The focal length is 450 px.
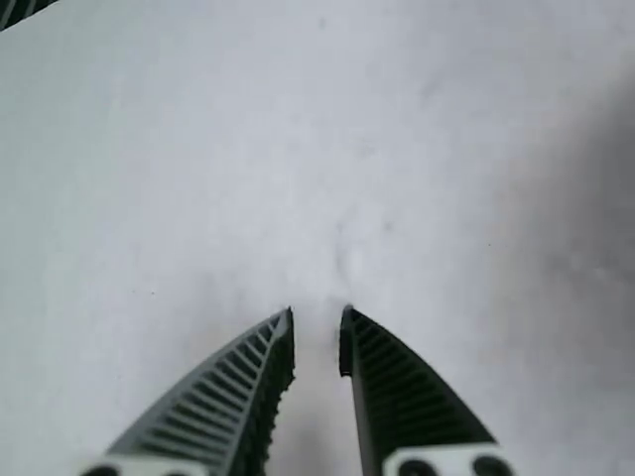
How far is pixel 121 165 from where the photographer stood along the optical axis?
0.264 m

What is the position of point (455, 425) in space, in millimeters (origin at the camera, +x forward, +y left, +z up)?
(85, -26, -36)

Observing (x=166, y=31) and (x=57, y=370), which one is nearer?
(x=57, y=370)

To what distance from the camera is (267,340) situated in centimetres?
12.2

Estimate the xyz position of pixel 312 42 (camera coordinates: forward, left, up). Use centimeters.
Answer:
(23.2, 0.3, 10.2)

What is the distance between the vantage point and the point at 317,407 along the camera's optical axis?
15.8 centimetres

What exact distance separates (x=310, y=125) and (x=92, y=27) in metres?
0.253

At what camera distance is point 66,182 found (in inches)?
11.10

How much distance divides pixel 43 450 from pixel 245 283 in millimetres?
125

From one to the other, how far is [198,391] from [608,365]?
111 mm

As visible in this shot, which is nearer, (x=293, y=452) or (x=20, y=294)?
(x=293, y=452)

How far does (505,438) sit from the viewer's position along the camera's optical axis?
13.0 centimetres

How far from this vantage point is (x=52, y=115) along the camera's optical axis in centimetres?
32.6

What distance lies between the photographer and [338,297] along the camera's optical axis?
0.170 meters

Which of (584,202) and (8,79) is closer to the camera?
(584,202)

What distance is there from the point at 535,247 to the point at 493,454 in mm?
87

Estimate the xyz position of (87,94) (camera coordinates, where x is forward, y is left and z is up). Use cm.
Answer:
(31.5, 16.0, 10.1)

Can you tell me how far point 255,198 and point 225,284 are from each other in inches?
1.64

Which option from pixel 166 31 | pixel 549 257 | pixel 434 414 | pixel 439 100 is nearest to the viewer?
pixel 434 414

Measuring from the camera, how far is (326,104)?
0.691 feet

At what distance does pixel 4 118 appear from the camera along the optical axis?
1.186 ft

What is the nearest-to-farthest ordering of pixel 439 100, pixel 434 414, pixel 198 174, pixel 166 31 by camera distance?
1. pixel 434 414
2. pixel 439 100
3. pixel 198 174
4. pixel 166 31

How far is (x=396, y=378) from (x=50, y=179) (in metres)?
0.278
